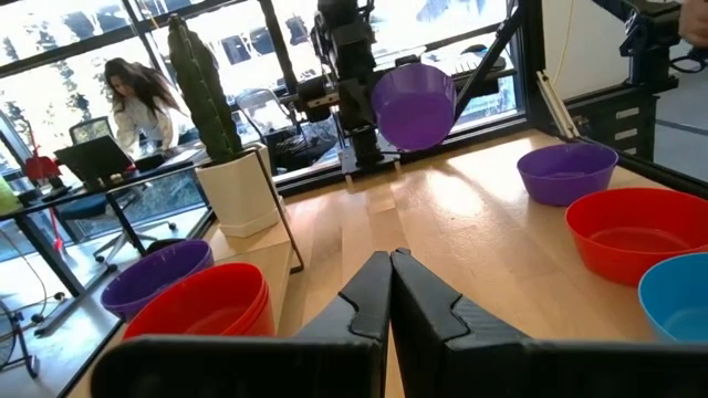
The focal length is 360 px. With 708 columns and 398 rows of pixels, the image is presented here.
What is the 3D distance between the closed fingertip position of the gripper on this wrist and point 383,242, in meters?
0.403

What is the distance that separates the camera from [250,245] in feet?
1.997

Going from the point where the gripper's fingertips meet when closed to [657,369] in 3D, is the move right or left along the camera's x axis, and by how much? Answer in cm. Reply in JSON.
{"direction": "right", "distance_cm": 1.9}

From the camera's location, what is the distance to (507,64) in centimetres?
94.7

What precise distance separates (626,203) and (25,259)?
3.537 meters

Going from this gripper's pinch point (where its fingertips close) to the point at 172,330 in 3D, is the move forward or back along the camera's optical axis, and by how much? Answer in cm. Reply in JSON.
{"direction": "forward", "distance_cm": 21.8}

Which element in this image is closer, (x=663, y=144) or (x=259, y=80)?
(x=663, y=144)

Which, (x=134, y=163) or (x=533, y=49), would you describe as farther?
(x=134, y=163)

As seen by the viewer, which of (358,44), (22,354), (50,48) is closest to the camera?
(358,44)

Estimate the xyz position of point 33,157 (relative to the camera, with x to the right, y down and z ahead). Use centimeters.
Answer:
(-237.1, -32.9, 259.5)

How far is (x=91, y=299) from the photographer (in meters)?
2.289

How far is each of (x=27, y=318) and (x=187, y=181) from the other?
4.523 ft

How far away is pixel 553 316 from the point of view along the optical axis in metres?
0.319

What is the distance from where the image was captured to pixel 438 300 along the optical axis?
0.231ft

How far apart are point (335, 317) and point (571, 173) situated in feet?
1.844

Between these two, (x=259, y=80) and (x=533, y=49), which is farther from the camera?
(x=259, y=80)

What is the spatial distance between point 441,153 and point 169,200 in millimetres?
2973

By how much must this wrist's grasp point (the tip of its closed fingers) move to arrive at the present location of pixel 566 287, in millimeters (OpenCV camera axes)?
(193, 64, 234)

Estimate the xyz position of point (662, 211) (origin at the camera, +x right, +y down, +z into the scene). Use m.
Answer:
(0.317, 0.010, 0.368)

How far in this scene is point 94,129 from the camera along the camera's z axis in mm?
2484

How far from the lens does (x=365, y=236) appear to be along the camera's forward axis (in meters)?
0.541

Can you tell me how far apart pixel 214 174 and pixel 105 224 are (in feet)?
10.333

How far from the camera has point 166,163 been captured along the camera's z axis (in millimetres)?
1875

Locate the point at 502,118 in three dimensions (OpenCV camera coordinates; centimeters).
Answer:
(32.0, -18.4, 78.6)

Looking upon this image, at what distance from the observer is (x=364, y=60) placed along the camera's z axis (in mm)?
539

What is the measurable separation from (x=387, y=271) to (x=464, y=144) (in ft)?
2.363

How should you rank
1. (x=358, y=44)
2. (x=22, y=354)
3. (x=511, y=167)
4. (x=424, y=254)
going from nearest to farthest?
(x=424, y=254) < (x=358, y=44) < (x=511, y=167) < (x=22, y=354)
